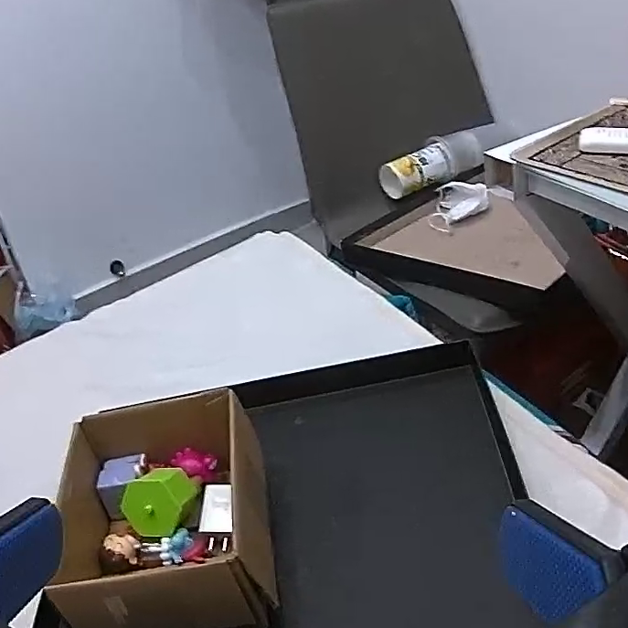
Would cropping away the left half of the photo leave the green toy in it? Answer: no
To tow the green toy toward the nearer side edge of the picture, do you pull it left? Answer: yes
